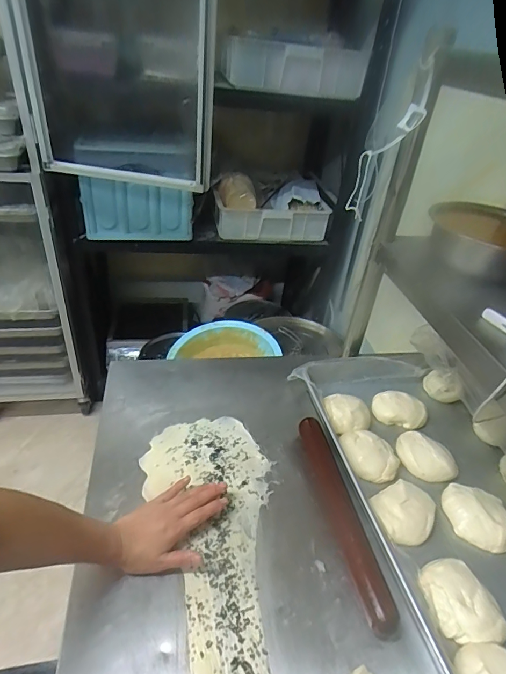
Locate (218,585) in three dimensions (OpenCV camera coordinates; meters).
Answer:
(-0.044, 0.319, 0.528)

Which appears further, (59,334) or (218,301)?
(218,301)

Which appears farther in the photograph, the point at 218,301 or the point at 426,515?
the point at 218,301

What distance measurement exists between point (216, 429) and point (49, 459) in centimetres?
145.0

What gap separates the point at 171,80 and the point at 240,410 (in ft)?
3.230

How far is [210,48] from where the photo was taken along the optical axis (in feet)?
3.119

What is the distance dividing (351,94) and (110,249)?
3.061 feet

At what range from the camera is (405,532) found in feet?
1.938

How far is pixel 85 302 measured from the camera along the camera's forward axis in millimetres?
1724

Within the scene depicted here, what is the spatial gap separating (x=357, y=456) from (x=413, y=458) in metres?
0.098

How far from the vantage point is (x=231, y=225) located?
4.741 feet

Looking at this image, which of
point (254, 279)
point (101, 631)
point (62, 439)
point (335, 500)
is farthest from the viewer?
point (254, 279)

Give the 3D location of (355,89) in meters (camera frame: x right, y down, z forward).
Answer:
(0.301, -0.726, 1.205)

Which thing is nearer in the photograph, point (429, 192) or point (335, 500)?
point (335, 500)

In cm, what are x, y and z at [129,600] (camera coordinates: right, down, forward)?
(-15.2, 32.5, 50.6)

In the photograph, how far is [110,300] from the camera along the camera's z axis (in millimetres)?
1737

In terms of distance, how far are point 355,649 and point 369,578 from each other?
83 mm

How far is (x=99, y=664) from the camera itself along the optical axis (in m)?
0.451

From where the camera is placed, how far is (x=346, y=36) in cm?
118.5

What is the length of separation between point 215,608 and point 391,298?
0.918m

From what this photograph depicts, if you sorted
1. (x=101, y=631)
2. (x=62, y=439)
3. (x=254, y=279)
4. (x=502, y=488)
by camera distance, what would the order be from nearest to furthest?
(x=101, y=631)
(x=502, y=488)
(x=62, y=439)
(x=254, y=279)

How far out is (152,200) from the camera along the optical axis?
1.267 meters

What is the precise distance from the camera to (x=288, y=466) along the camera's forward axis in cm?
67.6
